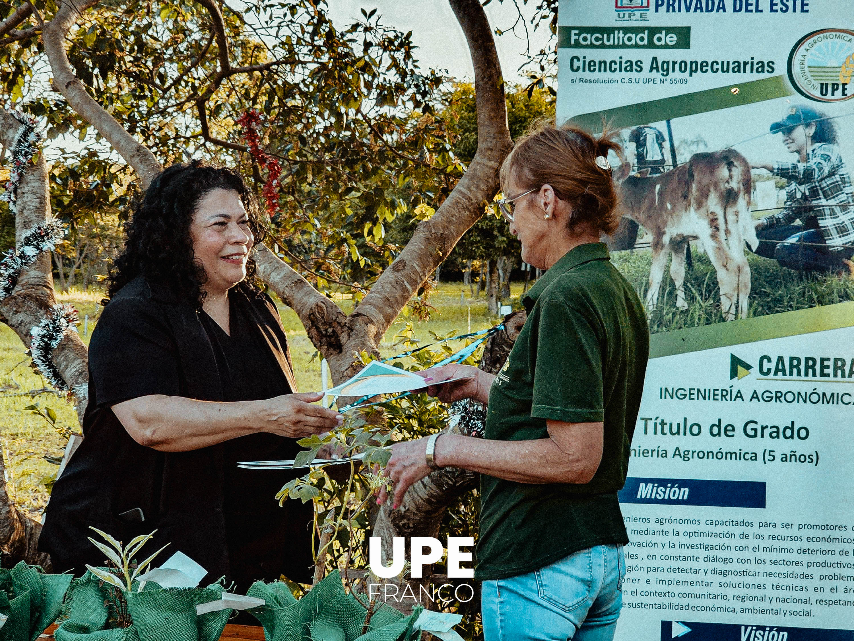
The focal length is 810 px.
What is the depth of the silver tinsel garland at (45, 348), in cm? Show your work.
Endpoints: (69, 303), (57, 389)
Actual size ≈ 31.5 cm
Apparent size = sqrt((69 - 57)^2 + (389 - 303)^2) = 87 px
Distance = focal length * actual size / apparent size = 810 * 31.5 / 87 = 293.3 cm
